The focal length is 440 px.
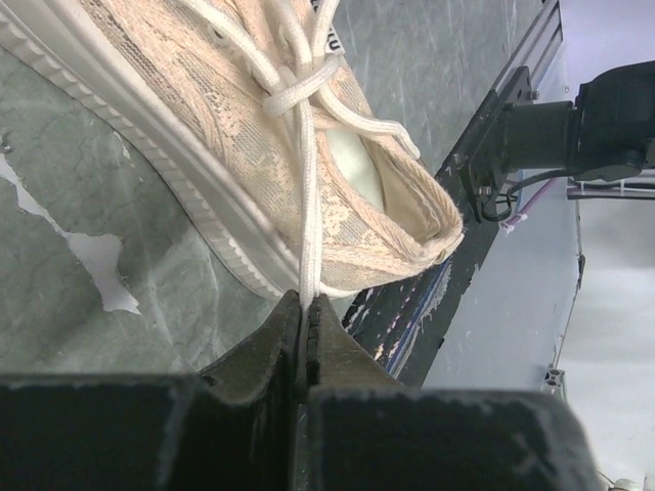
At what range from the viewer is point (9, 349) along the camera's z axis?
0.450ft

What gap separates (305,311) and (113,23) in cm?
9.3

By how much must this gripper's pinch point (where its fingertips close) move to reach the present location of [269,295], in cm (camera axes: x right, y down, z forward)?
(-2.0, 0.4, 5.4)

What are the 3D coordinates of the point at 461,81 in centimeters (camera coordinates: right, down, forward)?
(11.4, -14.0, 37.7)

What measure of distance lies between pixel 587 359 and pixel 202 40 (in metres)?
1.660

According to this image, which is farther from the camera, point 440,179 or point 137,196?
point 440,179

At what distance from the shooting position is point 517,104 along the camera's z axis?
0.436 meters

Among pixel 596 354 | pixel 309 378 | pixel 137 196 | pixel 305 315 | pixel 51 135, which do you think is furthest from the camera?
pixel 596 354

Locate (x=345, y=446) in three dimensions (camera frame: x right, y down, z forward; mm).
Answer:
(1, 14, 31)

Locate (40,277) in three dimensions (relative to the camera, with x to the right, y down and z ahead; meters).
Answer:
(-0.093, 0.010, 0.142)

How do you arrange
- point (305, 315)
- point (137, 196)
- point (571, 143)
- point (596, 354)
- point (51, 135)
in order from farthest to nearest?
point (596, 354) > point (571, 143) > point (137, 196) > point (51, 135) > point (305, 315)

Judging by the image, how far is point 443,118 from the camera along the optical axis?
14.07 inches

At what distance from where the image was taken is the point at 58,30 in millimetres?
115

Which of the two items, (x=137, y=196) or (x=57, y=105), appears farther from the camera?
(x=137, y=196)

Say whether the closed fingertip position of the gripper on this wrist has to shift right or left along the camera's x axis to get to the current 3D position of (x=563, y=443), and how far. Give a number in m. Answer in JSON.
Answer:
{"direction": "right", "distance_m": 0.023}

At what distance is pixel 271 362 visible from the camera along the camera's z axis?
0.284ft

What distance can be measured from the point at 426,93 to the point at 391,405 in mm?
332

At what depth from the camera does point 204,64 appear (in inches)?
5.27

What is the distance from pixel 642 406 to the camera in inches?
59.22

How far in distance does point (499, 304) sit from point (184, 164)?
43.4cm

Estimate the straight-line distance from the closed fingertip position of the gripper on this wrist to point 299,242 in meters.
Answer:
0.020

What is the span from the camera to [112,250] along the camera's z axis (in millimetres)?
160

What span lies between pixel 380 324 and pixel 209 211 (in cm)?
17.2

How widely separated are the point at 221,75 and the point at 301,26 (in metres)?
0.029

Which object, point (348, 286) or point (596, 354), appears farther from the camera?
point (596, 354)

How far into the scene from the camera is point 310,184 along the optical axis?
149 millimetres

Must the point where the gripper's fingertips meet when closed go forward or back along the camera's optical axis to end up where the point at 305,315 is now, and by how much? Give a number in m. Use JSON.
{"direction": "back", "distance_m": 0.029}
